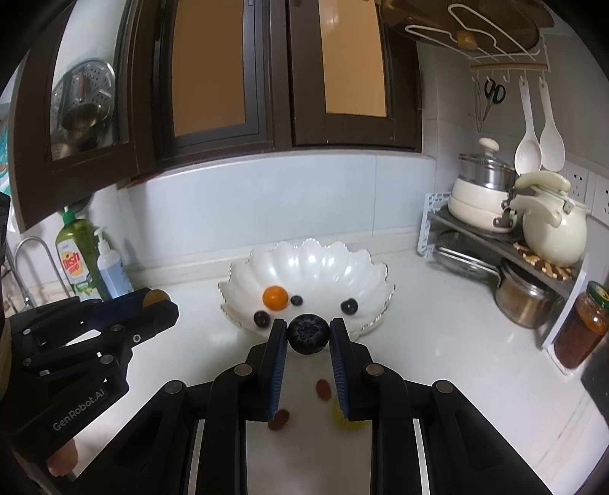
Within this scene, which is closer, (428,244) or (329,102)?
(329,102)

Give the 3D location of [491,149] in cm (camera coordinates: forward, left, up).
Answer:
(33.3, -38.1, 23.3)

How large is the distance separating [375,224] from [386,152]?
0.607 ft

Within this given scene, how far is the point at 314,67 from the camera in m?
0.401

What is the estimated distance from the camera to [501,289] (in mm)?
353

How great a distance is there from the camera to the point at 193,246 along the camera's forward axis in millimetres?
484

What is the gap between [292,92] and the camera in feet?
1.403

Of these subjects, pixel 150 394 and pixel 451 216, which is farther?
pixel 451 216

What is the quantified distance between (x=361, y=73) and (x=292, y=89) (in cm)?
19.3

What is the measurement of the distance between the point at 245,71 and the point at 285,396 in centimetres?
69.0

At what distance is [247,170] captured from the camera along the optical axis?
43.5cm

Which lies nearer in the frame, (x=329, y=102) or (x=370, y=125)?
(x=329, y=102)

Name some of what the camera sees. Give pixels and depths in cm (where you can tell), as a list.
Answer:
- blueberry (307, 333): 11.5 cm
- yellow fruit (349, 424)
- white scalloped bowl (305, 263): 48.9 cm
- dish soap bottle (76, 263)
- orange fruit (275, 297): 38.9 cm
- kettle (556, 233)

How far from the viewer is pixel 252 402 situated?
64mm

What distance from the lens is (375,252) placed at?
1.903 ft

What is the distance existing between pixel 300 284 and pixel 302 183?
0.687 feet

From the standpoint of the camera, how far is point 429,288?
44.5 centimetres

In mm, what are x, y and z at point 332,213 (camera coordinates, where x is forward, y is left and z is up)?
(521, -55, 110)
